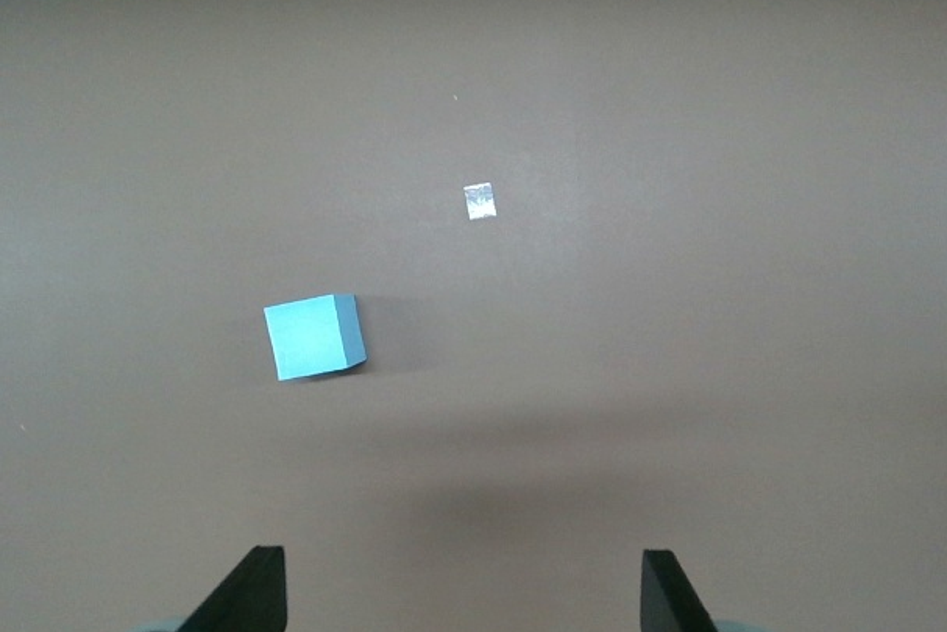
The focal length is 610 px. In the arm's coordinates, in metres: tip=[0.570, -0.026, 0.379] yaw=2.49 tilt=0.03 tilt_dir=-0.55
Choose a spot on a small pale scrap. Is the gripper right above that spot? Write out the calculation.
Small pale scrap: at (479, 200)
Spot straight below the gripper: (506, 361)
Gap right in the picture ≈ -0.021 m
Gap up in the picture ≈ 0.146 m
Picture right, in the arm's axes = (cos(yaw), sin(yaw)) = (cos(2.49), sin(2.49)) = (-0.795, 0.606)
Picture up, in the arm's axes = (-sin(yaw), cos(yaw)) = (-0.606, -0.795)
Move = gap right * picture right + gap up * picture up = -0.021 * (-0.795, 0.606) + 0.146 * (-0.606, -0.795) = (-0.072, -0.129) m
Goal = tip + move = (0.570, -0.026) + (-0.072, -0.129) = (0.498, -0.155) m
Distance to move = sqrt((-0.072)^2 + (-0.129)^2) = 0.148 m
Lined up (within 0.02 m)? 0.148 >= 0.02, so no
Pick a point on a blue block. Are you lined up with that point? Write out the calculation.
Blue block: at (317, 340)
Spot straight below the gripper: (506, 361)
Gap right in the picture ≈ -0.154 m
Gap up in the picture ≈ 0.027 m
Picture right, in the arm's axes = (cos(yaw), sin(yaw)) = (cos(2.49), sin(2.49)) = (-0.795, 0.606)
Picture up, in the arm's axes = (-sin(yaw), cos(yaw)) = (-0.606, -0.795)
Move = gap right * picture right + gap up * picture up = -0.154 * (-0.795, 0.606) + 0.027 * (-0.606, -0.795) = (0.106, -0.115) m
Goal = tip + move = (0.570, -0.026) + (0.106, -0.115) = (0.676, -0.141) m
Distance to move = sqrt(0.106^2 + (-0.115)^2) = 0.156 m
Lined up (within 0.02 m)? 0.156 >= 0.02, so no
